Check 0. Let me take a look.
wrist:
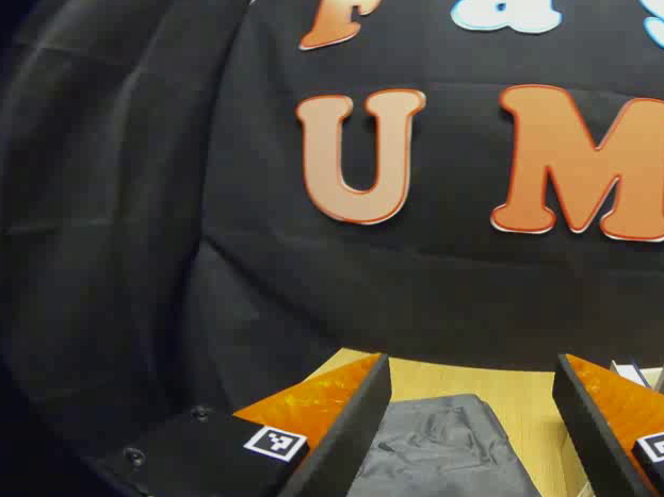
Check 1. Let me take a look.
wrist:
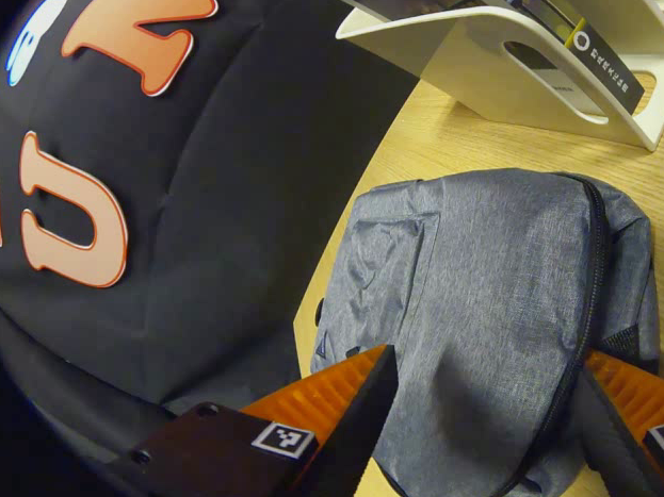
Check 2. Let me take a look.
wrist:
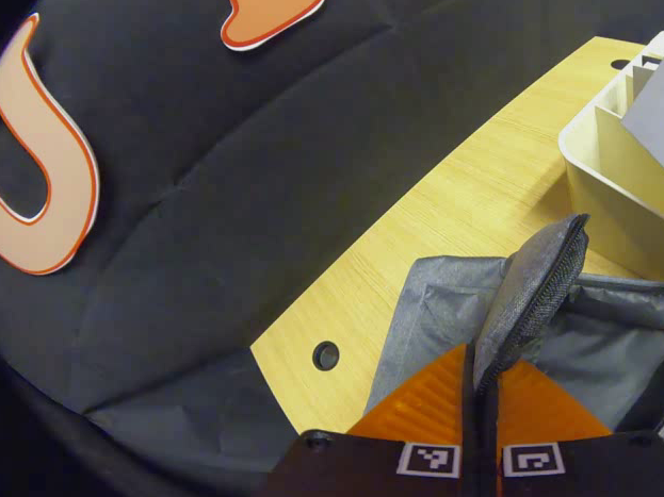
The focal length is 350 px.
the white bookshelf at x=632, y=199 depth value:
20.9 centimeters.
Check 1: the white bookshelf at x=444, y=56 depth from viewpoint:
18.2 centimeters.
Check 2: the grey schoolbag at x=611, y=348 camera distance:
25.5 centimeters.
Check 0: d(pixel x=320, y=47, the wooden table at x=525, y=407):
101.3 centimeters.
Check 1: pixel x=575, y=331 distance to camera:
11.1 centimeters.
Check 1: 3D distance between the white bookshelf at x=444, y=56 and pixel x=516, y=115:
10.0 centimeters.
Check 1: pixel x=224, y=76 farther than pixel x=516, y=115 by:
24.8 centimeters.
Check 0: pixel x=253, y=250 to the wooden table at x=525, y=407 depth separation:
39.0 centimeters.
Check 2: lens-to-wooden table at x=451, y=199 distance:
54.2 centimeters.
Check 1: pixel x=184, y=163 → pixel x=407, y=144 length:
38.5 centimeters.
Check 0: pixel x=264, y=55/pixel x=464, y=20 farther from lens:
Pixel x=264, y=55.
